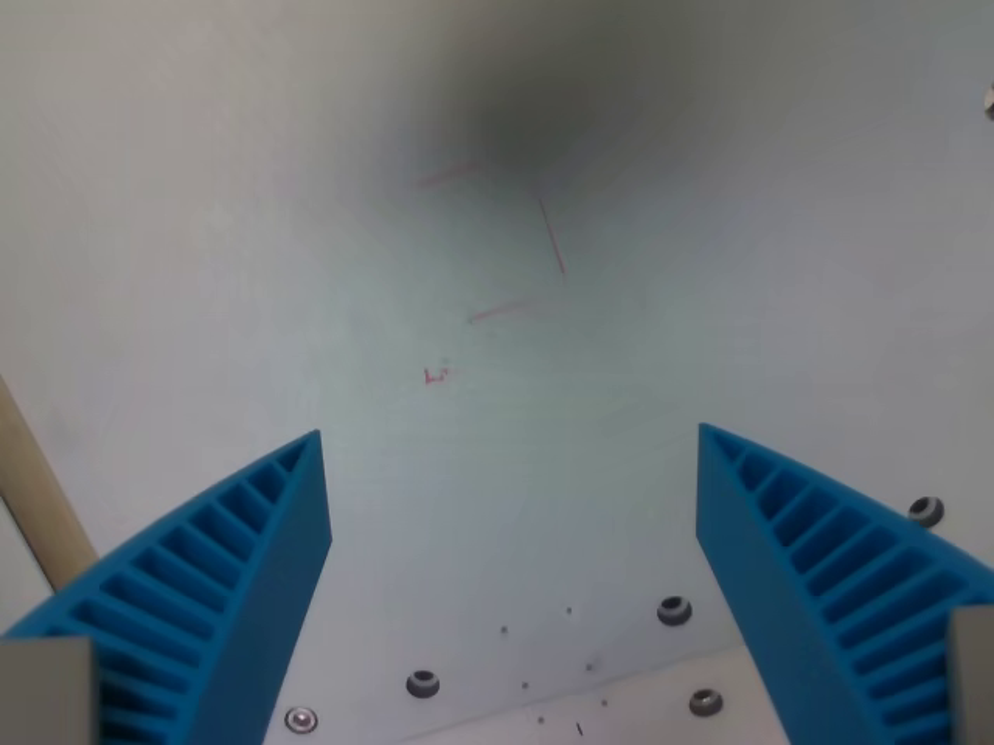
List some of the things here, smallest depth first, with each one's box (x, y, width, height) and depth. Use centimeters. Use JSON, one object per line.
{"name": "wooden strip", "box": [0, 377, 98, 214], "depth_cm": 45.2}
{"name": "black rubber grommet", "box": [907, 497, 37, 31], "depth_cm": 47.3}
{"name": "black rubber grommet", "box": [657, 596, 36, 31], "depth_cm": 48.5}
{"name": "black rubber grommet", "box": [407, 670, 33, 28], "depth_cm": 49.6}
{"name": "silver metal screw", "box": [284, 706, 34, 28], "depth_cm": 50.0}
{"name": "black rubber grommet", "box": [690, 689, 34, 28], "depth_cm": 50.3}

